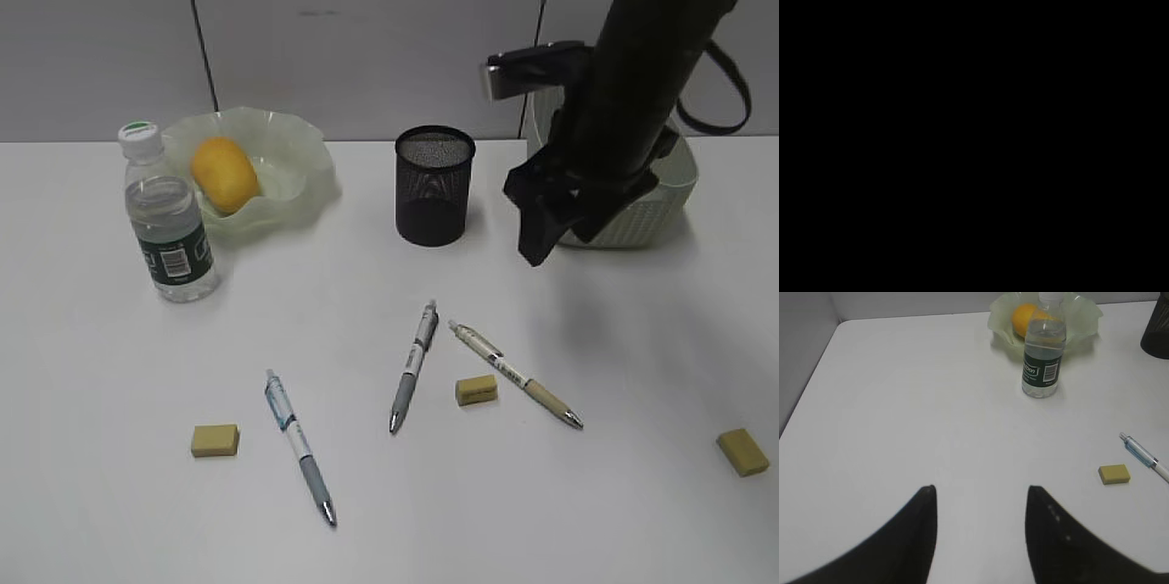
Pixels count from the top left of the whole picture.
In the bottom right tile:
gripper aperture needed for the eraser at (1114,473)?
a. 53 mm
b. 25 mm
b
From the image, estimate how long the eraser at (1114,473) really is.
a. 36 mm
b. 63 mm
a
